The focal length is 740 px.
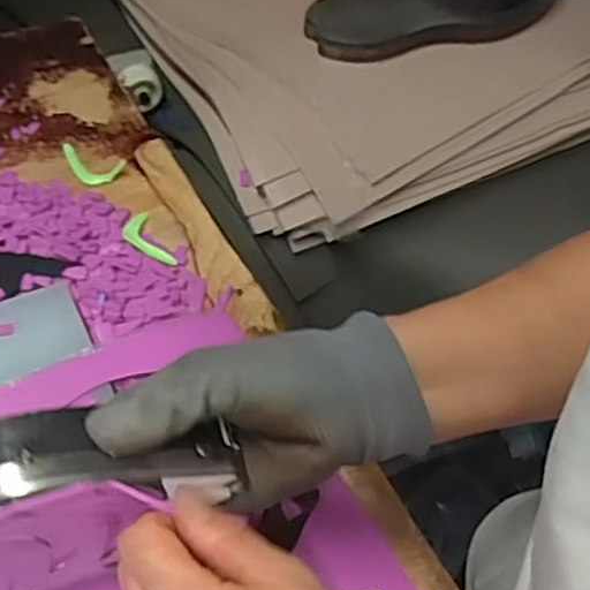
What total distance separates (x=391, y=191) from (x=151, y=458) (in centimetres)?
48.8

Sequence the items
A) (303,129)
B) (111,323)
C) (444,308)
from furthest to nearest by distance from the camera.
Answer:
(303,129)
(111,323)
(444,308)

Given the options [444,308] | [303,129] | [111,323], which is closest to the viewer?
[444,308]

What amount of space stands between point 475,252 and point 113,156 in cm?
47.3

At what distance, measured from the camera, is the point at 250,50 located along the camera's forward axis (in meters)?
0.76

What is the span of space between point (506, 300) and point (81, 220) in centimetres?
35.5

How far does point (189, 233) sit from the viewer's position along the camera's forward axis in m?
0.58

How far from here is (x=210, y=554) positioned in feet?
0.89

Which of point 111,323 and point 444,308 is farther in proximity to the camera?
point 111,323

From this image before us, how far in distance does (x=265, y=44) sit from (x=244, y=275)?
12.61 inches

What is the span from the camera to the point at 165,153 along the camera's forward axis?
62.7cm

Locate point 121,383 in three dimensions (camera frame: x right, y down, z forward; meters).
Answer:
(-0.109, 0.056, 0.459)

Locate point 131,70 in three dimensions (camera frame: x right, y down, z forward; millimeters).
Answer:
(-162, -218, 756)

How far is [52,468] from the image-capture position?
272 mm

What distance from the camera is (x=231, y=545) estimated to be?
273 mm

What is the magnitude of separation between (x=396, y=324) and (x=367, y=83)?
18.65 inches

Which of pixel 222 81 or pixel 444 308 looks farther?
pixel 222 81

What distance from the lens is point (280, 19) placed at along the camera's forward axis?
0.78 m

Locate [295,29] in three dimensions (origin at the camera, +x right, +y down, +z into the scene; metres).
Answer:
(-0.001, -0.262, 0.778)

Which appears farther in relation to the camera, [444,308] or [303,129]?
[303,129]

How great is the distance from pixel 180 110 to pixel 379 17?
0.726 ft

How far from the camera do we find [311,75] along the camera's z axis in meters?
0.75

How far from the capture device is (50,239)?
56.1 cm
